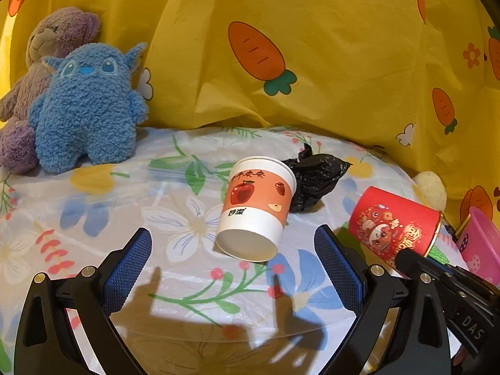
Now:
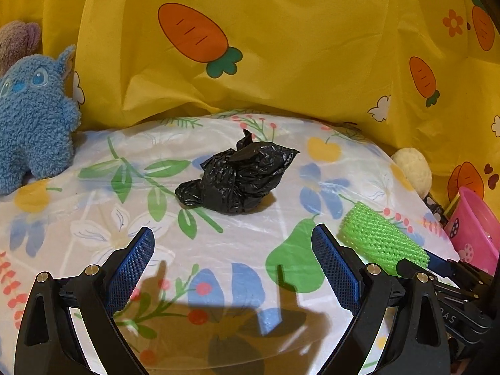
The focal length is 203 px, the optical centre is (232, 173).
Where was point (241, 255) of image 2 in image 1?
[304, 243]
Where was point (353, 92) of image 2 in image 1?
[385, 119]
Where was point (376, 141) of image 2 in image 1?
[399, 164]
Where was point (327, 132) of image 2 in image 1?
[361, 153]
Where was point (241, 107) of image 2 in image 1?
[289, 124]
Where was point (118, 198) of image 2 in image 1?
[192, 190]
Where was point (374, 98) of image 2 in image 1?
[402, 125]
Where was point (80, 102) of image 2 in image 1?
[146, 98]
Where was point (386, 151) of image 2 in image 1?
[408, 173]
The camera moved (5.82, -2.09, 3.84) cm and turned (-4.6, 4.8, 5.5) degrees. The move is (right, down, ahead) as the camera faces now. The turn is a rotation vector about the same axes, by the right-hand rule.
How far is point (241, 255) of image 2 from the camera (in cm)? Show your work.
Match in image 1: (304, 243)
Lens distortion: too large to triangulate
Depth by eye ≈ 17.0 cm
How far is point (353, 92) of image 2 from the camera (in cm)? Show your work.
Match in image 1: (385, 119)
Lens distortion: too large to triangulate
Depth by eye ≈ 27.6 cm
